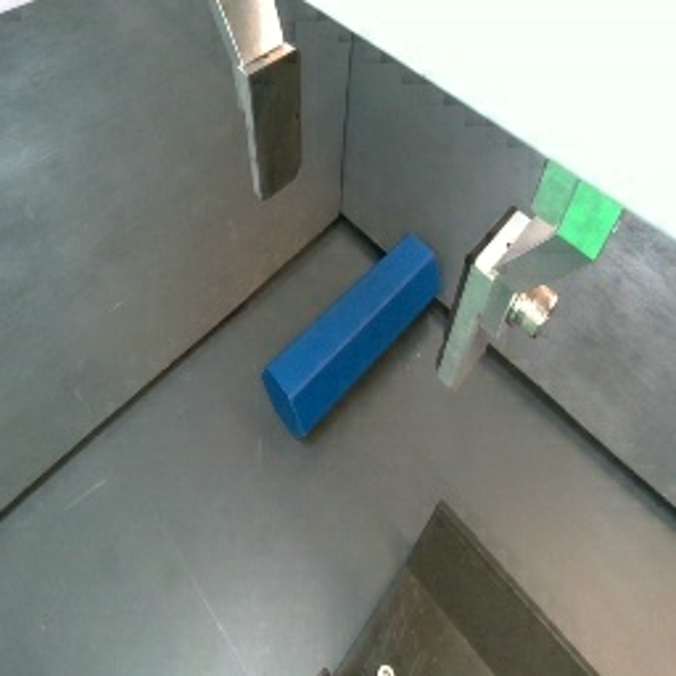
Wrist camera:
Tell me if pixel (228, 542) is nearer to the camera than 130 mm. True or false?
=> False
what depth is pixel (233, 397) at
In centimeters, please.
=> About 32.5 cm from the camera.
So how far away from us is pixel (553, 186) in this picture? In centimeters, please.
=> Approximately 9.1 cm.
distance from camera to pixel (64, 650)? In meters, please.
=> Maybe 0.247 m.
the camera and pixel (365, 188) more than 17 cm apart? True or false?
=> True
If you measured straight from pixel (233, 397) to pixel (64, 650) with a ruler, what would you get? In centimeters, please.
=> Around 15.7 cm, point to point.
